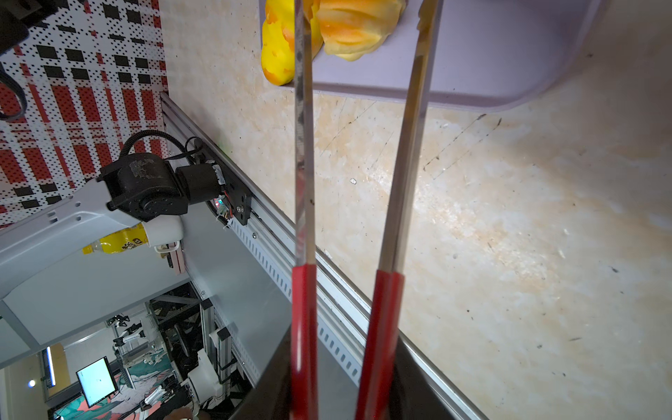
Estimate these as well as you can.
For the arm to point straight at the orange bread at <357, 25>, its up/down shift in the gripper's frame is 11.7 cm up.
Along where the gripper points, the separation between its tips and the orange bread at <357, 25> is 12.4 cm.
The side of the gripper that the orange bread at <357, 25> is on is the right.
